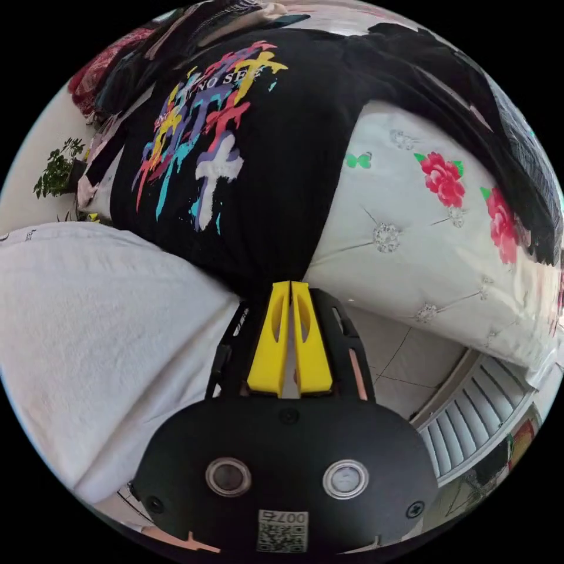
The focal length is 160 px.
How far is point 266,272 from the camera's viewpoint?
22.5 centimetres

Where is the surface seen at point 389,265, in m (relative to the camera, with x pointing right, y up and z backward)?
(0.137, 0.026, -0.178)

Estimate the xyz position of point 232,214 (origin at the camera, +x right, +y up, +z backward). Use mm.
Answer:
(-64, 97, -204)

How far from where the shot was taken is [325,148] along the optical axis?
0.153 m

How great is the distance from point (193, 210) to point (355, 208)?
234mm

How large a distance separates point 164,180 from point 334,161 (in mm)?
306

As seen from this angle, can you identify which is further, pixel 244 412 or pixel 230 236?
pixel 230 236

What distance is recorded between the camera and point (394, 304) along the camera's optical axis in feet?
0.630

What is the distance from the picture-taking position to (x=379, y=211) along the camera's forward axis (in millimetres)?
169

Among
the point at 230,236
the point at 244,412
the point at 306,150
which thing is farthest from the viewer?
the point at 230,236

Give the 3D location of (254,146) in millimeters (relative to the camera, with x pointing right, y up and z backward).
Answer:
(-34, 187, -172)

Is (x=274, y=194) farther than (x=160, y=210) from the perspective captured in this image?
No

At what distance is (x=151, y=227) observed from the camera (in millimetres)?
259

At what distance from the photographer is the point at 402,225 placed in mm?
164

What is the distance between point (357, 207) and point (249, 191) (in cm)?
13.7

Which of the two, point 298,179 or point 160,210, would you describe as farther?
point 160,210

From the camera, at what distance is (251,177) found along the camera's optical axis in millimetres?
183

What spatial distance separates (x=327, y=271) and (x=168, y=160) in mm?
369

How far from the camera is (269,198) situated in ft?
0.598

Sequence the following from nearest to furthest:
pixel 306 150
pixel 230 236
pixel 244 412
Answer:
pixel 244 412
pixel 306 150
pixel 230 236

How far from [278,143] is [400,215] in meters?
0.180

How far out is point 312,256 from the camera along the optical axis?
20.0 centimetres

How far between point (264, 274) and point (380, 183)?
201mm
